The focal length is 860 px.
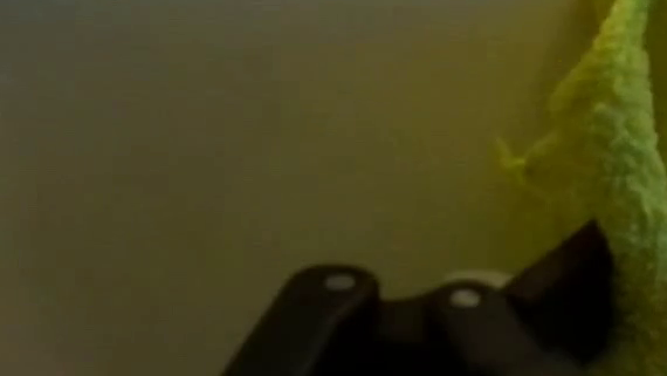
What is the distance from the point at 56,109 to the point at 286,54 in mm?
47

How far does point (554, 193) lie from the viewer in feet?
0.560

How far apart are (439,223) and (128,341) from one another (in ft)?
0.225

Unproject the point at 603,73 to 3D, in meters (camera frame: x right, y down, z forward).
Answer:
(0.045, -0.019, 0.137)

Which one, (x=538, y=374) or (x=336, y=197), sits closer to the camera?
(x=538, y=374)

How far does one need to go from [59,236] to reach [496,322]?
0.101 m

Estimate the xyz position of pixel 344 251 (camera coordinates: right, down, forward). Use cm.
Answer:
(0.3, 1.4, 19.0)

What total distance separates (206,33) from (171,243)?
4.4 centimetres

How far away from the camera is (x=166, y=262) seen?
7.28 inches

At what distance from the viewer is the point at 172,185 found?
0.607 ft

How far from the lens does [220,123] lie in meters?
0.186

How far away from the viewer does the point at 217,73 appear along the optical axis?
18.6cm

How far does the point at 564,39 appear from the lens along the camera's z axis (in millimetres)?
198

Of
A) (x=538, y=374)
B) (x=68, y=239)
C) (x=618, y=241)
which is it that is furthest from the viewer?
(x=68, y=239)

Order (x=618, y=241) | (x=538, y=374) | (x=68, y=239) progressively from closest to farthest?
1. (x=538, y=374)
2. (x=618, y=241)
3. (x=68, y=239)

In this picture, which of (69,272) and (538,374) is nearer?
(538,374)

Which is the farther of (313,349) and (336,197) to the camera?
(336,197)

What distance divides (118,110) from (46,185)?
0.79 inches

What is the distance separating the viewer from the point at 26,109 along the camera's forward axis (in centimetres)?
18.1

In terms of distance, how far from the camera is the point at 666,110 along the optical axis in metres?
0.151

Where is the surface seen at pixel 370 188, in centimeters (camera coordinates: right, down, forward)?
(0.8, 0.0, 19.1)

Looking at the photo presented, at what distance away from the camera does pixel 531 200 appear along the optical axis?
195 mm

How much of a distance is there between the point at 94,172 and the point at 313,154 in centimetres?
4.4
